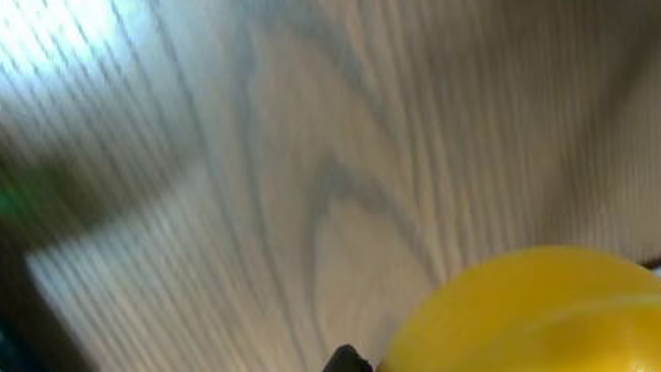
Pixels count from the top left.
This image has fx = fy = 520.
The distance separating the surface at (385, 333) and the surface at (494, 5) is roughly 7.1 in.
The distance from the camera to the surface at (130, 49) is 8.6 in.
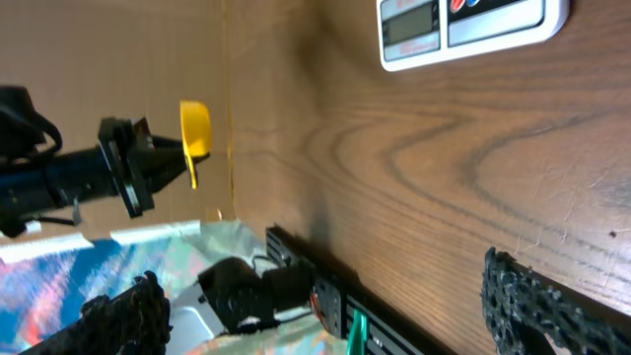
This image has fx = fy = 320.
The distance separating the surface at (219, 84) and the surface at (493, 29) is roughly 32.5 in.
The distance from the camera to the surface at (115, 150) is 12.3 in.
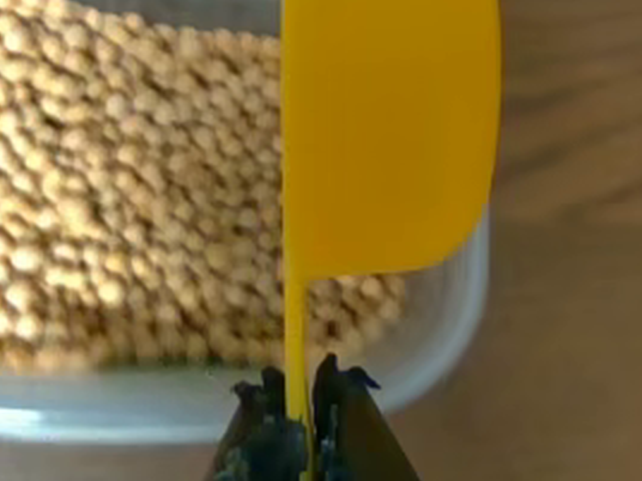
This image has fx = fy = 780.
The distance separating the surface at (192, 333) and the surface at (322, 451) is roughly 5.2 in.
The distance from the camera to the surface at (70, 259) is 7.7 in.
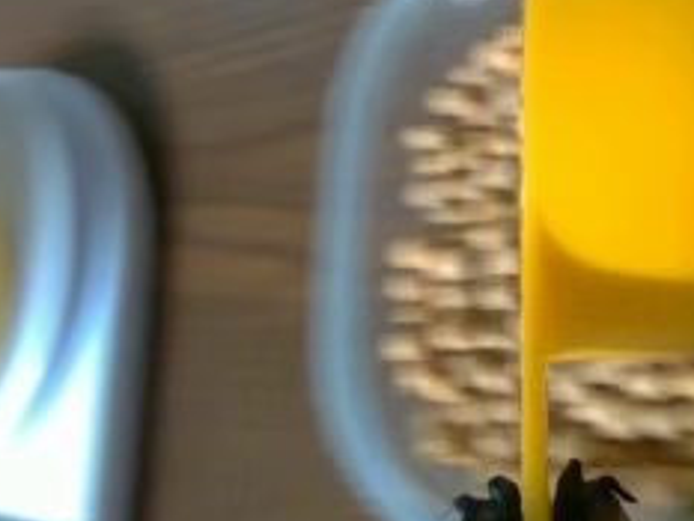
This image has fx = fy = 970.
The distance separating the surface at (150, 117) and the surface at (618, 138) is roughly 11.7 in.
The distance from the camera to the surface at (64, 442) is 13.3 in.
